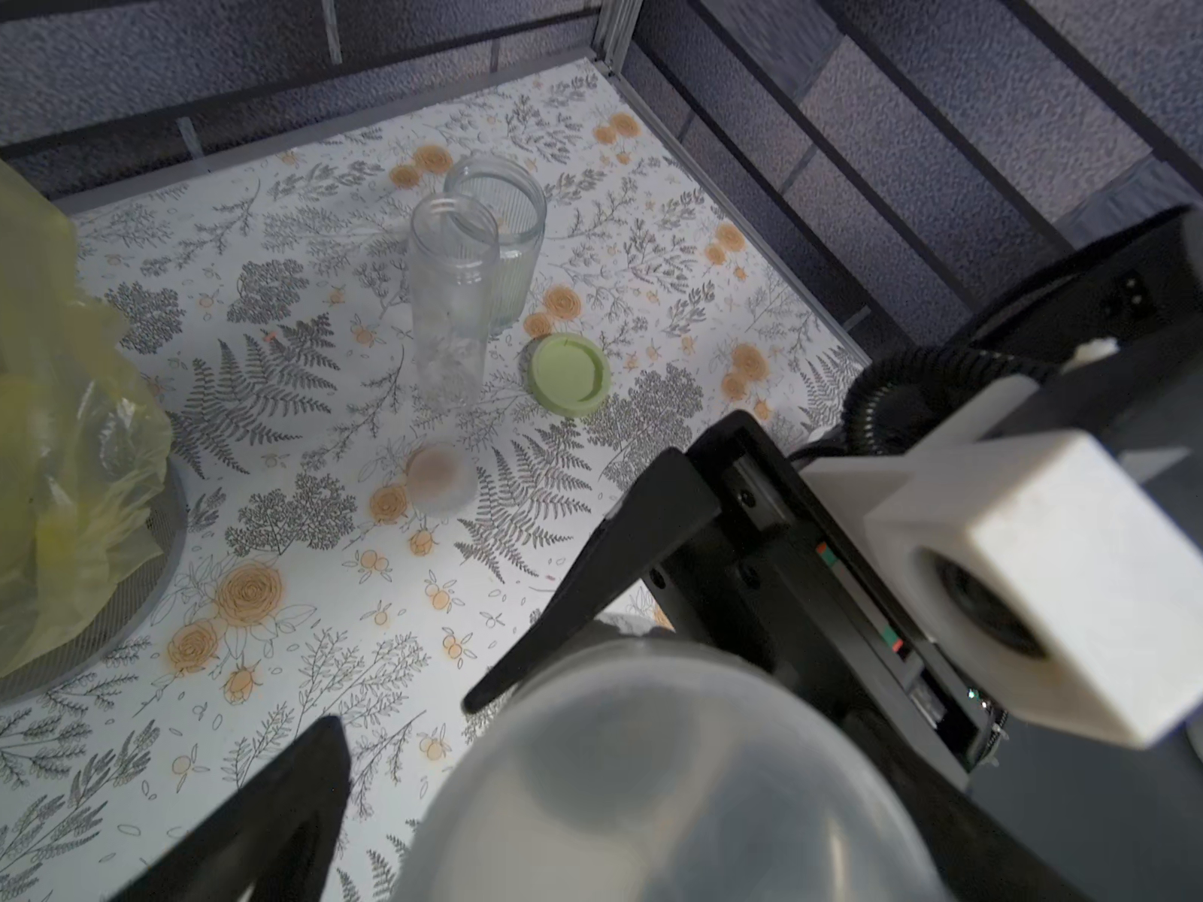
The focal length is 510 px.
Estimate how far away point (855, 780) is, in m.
0.065
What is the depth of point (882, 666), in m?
0.121
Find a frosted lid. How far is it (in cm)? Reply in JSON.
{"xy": [440, 476], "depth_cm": 42.3}
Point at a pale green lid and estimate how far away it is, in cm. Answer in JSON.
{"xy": [565, 378], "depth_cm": 48.7}
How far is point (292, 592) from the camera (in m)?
0.363
